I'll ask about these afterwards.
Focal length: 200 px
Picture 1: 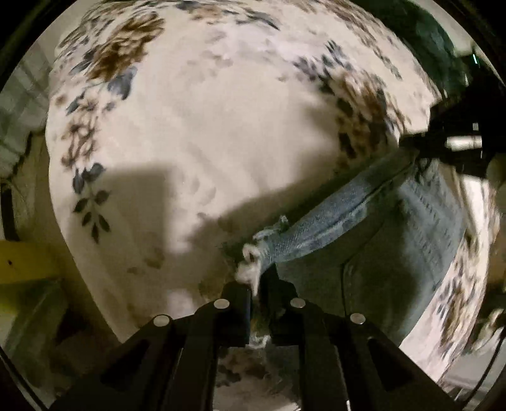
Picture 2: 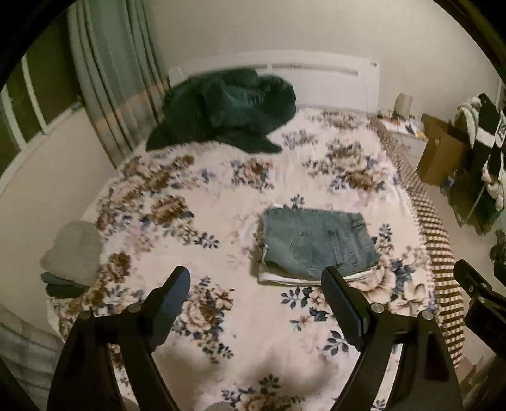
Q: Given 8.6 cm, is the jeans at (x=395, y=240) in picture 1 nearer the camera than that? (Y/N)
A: N
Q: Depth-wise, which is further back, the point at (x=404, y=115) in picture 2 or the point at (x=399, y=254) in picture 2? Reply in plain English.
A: The point at (x=404, y=115) in picture 2 sits farther back.
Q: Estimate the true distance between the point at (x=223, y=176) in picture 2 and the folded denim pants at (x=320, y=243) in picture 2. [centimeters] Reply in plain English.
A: 51.4 cm or so.
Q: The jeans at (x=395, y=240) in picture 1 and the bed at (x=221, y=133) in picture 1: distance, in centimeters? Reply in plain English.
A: 22.3 cm or so.
